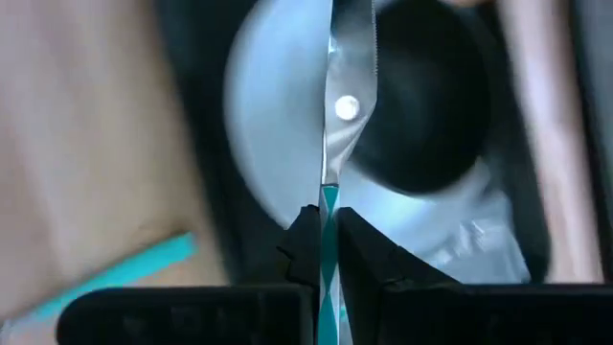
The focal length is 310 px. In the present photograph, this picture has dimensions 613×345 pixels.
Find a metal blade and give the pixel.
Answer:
(340, 106)

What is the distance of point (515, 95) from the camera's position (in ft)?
1.145

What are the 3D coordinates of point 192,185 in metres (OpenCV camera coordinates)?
(-0.092, 0.011, 0.252)

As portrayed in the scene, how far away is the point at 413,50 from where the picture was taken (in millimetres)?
272

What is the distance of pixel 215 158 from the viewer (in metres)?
0.255

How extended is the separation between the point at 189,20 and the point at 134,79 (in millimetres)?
64

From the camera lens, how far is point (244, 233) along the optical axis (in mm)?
264

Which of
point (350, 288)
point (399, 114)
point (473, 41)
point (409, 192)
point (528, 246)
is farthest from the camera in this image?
point (528, 246)

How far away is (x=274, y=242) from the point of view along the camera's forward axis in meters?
0.272

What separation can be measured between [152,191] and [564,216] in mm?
477

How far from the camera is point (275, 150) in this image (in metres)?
0.264

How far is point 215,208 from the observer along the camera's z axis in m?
0.244

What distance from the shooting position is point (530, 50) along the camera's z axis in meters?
0.373

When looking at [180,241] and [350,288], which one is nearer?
[350,288]

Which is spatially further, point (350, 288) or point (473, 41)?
point (473, 41)

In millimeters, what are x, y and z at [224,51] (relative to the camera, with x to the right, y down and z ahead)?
(-67, -99, 258)

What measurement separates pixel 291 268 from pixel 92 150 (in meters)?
0.230

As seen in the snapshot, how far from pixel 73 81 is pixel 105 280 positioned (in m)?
0.147
